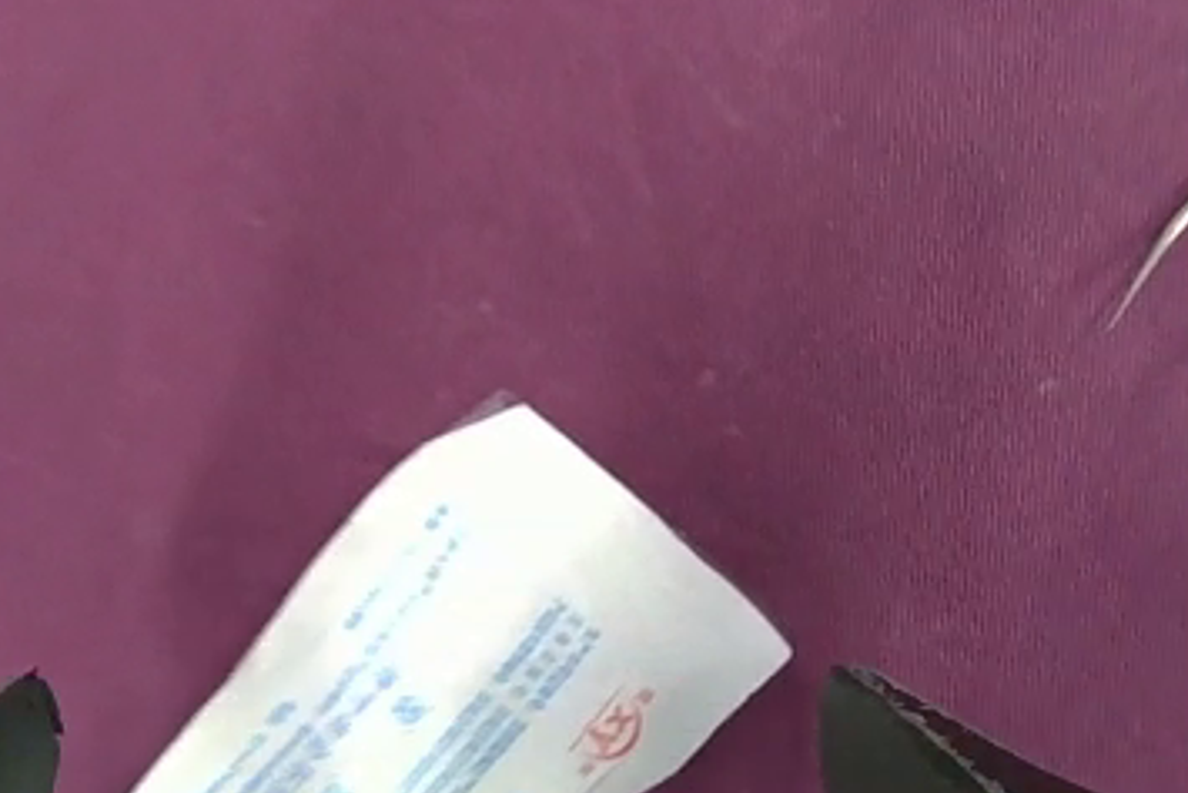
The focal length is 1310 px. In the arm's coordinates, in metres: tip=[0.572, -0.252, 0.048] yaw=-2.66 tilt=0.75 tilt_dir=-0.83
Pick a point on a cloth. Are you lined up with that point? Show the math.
Cloth: at (25, 112)
Spot straight below the gripper: (476, 648)
Error right in the picture ~ -0.060 m
Error up in the picture ~ 0.067 m
Picture right, in the arm's axes = (cos(yaw), sin(yaw)) = (cos(-2.66), sin(-2.66)) = (-0.886, -0.463)
Picture up, in the arm's axes = (-sin(yaw), cos(yaw)) = (0.463, -0.886)
Move = error right * picture right + error up * picture up = -0.060 * (-0.886, -0.463) + 0.067 * (0.463, -0.886) = (0.084, -0.032) m
Goal = tip + move = (0.572, -0.252) + (0.084, -0.032) = (0.656, -0.284) m
Length of the move = sqrt(0.084**2 + (-0.032)**2) = 0.090 m
Lined up (within 0.02 m)? 0.090 >= 0.02, so no
